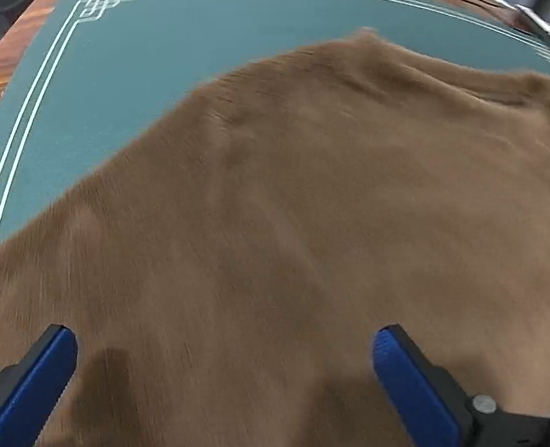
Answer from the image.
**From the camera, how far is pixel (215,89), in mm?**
185 millimetres

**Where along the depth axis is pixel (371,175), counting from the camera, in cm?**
17.1 centimetres

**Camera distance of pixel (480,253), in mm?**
159 millimetres

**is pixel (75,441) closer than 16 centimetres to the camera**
yes

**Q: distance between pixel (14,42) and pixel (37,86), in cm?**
11.2 centimetres

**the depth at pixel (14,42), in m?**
0.240 metres

